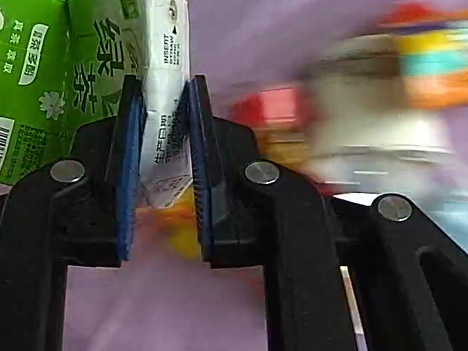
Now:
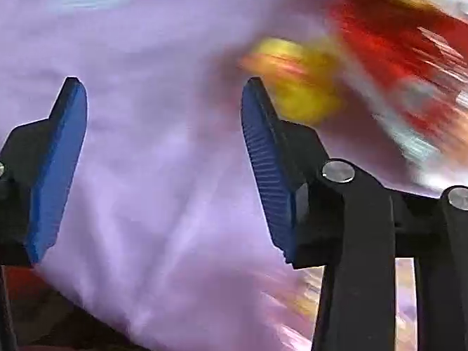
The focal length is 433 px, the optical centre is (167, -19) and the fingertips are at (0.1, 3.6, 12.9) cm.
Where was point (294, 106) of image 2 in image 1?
[185, 247]
